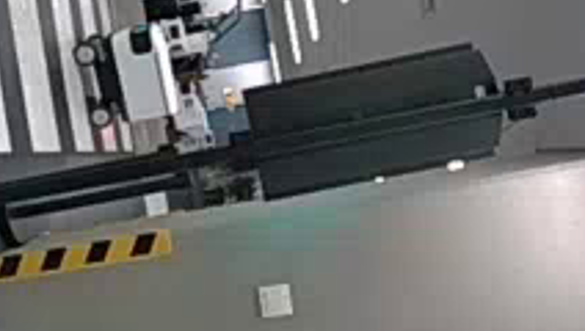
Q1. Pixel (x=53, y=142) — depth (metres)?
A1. 3.6 m.

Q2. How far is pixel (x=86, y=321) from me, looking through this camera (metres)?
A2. 2.4 m.

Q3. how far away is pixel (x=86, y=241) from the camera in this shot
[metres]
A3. 2.5 m.

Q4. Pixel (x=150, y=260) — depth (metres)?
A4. 2.4 m.

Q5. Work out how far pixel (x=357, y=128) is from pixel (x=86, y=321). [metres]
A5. 1.4 m.

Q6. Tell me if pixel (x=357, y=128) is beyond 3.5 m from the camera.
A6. Nope.

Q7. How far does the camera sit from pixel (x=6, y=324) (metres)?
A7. 2.3 m.

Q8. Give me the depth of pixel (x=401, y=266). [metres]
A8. 2.5 m.

